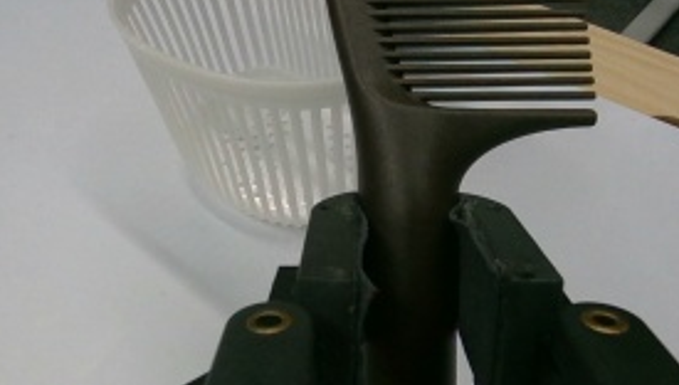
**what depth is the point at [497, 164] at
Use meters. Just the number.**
0.28

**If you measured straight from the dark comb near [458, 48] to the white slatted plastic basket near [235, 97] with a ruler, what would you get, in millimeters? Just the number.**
120

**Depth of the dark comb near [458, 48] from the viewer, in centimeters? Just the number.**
9

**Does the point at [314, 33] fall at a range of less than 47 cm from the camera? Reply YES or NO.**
YES

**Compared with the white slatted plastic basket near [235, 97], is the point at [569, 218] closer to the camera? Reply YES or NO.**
NO

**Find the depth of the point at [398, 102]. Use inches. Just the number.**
3

